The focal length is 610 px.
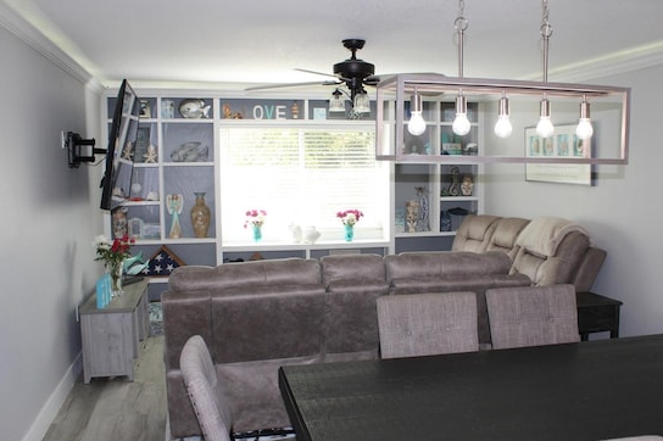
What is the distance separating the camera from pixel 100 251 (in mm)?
4866

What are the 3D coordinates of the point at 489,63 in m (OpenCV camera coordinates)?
(1.31, -1.30, 5.07)

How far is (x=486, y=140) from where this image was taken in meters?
7.10

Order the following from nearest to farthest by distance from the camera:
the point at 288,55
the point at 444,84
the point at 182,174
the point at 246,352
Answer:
1. the point at 444,84
2. the point at 246,352
3. the point at 288,55
4. the point at 182,174

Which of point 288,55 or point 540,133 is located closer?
point 540,133

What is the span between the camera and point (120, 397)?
13.8 ft

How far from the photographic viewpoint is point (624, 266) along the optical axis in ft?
15.8

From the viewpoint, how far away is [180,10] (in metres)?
3.37

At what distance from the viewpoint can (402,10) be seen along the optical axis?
133 inches

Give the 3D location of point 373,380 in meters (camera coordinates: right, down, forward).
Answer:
(0.16, 0.62, 2.35)

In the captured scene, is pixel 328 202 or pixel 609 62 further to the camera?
pixel 328 202

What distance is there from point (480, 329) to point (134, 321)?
8.37ft

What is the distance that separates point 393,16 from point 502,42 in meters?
1.09

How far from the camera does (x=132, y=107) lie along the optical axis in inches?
190

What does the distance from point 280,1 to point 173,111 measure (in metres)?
3.60

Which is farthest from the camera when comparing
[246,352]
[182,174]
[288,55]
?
[182,174]

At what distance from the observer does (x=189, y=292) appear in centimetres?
336

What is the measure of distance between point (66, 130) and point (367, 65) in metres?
2.32

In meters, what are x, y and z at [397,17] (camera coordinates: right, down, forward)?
(0.38, -1.17, 3.54)

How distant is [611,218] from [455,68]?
1.81m

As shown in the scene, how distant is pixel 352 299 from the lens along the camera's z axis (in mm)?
3514

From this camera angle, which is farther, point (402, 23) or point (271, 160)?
point (271, 160)

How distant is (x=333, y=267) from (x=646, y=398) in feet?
6.00
